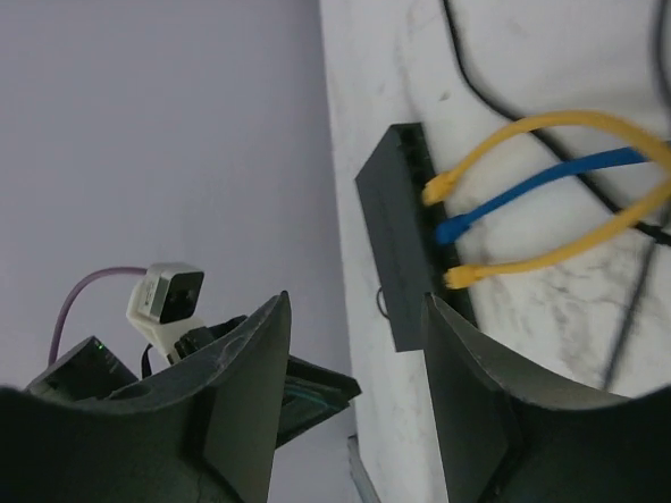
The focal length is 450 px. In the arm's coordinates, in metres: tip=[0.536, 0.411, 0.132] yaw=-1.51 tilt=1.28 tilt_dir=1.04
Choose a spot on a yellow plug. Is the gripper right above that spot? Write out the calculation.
Yellow plug: pixel (439, 185)
Where the gripper would land: (606, 262)
Gap right in the image ≈ -0.118 m
Gap up in the image ≈ 0.014 m
Image right, in the arm's axes = (cos(yaw), sin(yaw)) = (cos(-1.51), sin(-1.51)) = (0.061, -0.998)
Image up, in the arm's axes = (-sin(yaw), cos(yaw)) = (0.998, 0.061)
Move = gap right · image right + gap up · image up = -0.118 · (0.061, -0.998) + 0.014 · (0.998, 0.061) = (0.007, 0.119) m
New position = tip + move = (0.536, 0.411) + (0.007, 0.119) = (0.543, 0.530) m
Distance to move = √(0.007² + 0.119²) = 0.119 m
Lined up (within 0.02 m)? 0.119 ≥ 0.02, so no
